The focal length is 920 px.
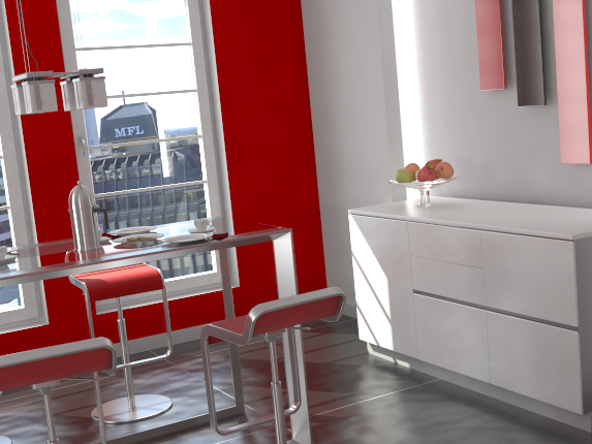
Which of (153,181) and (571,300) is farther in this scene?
(153,181)

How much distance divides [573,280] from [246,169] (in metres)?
3.01

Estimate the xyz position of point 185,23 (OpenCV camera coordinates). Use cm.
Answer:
(-73, -133, 618)

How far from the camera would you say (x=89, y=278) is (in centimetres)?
469

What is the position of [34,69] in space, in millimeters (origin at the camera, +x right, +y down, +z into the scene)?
(-1568, -916, 5624)

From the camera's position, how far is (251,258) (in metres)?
6.40

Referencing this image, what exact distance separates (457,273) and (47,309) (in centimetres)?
267

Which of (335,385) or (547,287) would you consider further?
(335,385)

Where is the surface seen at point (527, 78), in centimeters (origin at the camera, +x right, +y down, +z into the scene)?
(122, -75, 476)

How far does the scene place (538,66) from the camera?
467cm

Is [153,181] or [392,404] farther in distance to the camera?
[153,181]

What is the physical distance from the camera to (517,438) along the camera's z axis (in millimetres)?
3935

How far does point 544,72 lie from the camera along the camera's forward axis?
4.66 metres

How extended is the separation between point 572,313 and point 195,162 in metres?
3.18

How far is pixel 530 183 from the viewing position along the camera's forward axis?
16.2ft

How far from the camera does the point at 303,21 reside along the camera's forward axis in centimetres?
645

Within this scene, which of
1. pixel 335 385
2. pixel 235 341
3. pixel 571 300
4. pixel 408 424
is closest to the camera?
pixel 235 341

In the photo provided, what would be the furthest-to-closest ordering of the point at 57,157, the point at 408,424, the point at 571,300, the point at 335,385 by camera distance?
1. the point at 57,157
2. the point at 335,385
3. the point at 408,424
4. the point at 571,300

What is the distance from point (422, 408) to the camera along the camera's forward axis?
14.6ft

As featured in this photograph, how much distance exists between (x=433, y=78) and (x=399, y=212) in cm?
102

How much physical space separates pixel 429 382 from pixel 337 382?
51 centimetres

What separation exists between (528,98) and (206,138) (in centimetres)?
238

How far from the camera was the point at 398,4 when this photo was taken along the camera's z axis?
5780 mm
